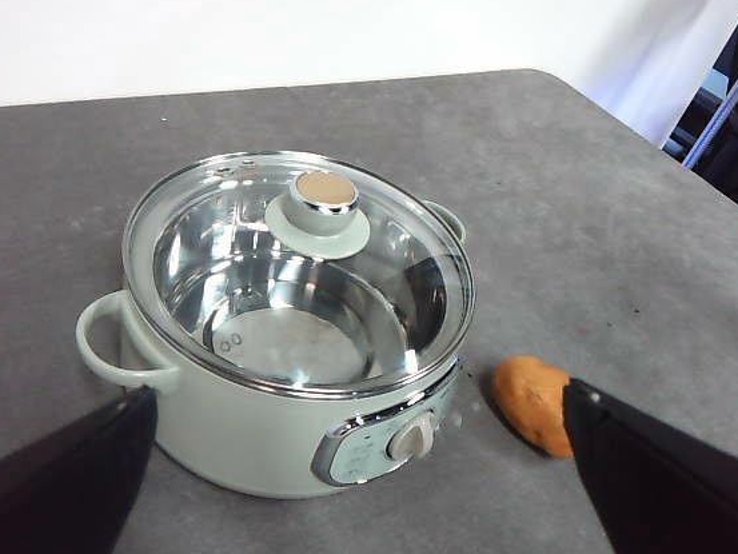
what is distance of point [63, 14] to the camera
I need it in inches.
26.5 inches

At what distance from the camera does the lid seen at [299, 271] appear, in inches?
20.7 inches

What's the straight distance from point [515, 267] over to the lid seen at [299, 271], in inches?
10.9 inches

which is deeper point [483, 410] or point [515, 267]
point [515, 267]

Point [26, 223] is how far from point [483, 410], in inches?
18.1 inches

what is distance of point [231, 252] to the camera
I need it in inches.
19.2 inches

